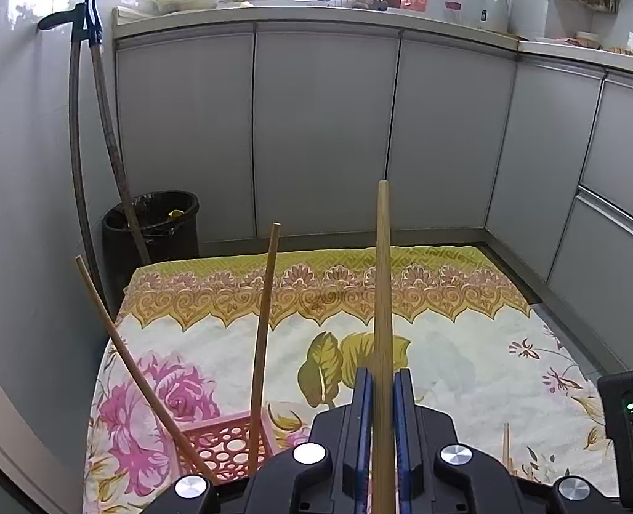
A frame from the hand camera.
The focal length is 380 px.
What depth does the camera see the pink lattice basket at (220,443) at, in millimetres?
~253 mm.
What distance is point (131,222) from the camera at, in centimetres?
~66.2 cm.
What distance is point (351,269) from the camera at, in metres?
~0.592 m.
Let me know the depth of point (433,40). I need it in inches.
~37.3 in.
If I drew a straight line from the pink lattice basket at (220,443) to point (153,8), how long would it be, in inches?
~51.4 in.
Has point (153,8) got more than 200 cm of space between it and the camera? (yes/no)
No.
